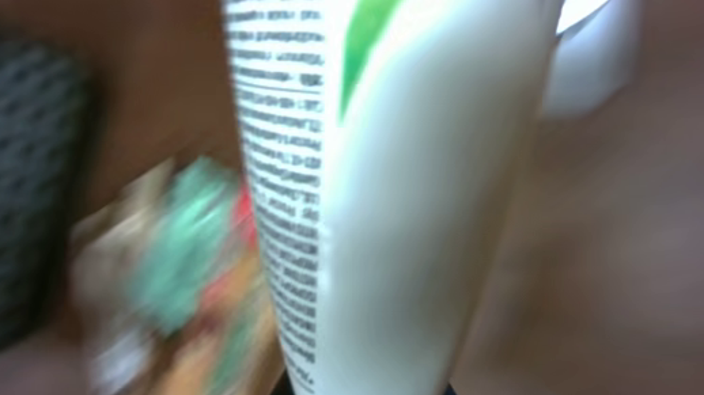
<question>please estimate depth for the surface at (x=122, y=23)
Give it in inches. Leave out the unit.</question>
<answer>20.5</answer>
<question>From where this photo was taken, how far away is the surface at (x=180, y=27), in inches? Leave out the unit.</question>
<answer>18.6</answer>
<question>Tell me whether the surface at (x=102, y=375) is closer to the camera than the surface at (x=124, y=173). (yes/no)</question>
<answer>Yes</answer>
<question>What's the depth to the surface at (x=651, y=212), in inches? Leave out the unit.</question>
<answer>9.9</answer>
<question>which is nearer, the surface at (x=158, y=386) or the surface at (x=687, y=284)</question>
<answer>surface at (x=687, y=284)</answer>
